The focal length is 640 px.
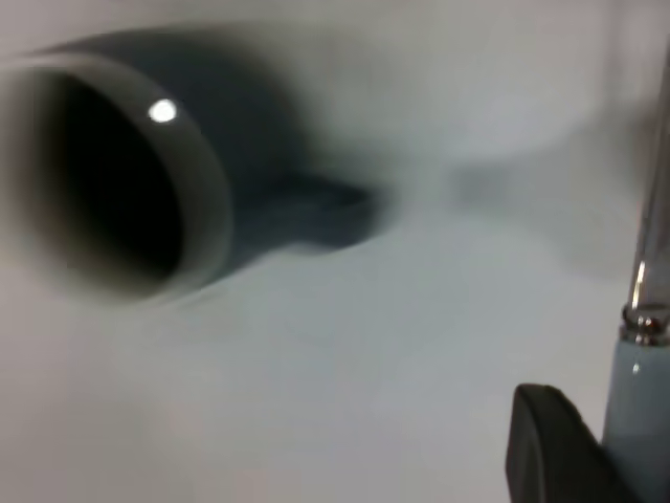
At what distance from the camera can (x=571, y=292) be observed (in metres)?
0.25

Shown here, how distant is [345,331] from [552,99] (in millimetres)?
129

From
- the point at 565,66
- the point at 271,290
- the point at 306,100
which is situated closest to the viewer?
the point at 565,66

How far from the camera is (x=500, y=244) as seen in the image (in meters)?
0.25

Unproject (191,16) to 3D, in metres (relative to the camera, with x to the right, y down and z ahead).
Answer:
(-0.055, -0.096, 0.256)

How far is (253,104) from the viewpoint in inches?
10.33

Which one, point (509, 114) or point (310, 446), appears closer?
point (509, 114)

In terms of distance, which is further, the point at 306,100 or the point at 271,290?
the point at 271,290

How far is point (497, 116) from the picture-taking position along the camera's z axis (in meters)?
0.24

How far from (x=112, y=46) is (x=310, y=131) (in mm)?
92

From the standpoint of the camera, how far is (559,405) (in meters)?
0.11

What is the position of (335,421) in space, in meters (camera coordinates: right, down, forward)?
(0.003, 0.079, 0.307)

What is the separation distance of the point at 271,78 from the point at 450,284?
0.11 meters

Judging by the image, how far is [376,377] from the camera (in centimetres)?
29.1

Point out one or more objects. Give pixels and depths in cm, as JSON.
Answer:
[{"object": "blue spoon", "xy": [637, 419], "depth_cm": 11.4}]

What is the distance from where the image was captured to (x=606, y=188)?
0.767ft

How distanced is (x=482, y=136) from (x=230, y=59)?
0.345ft

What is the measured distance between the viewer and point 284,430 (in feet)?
1.04
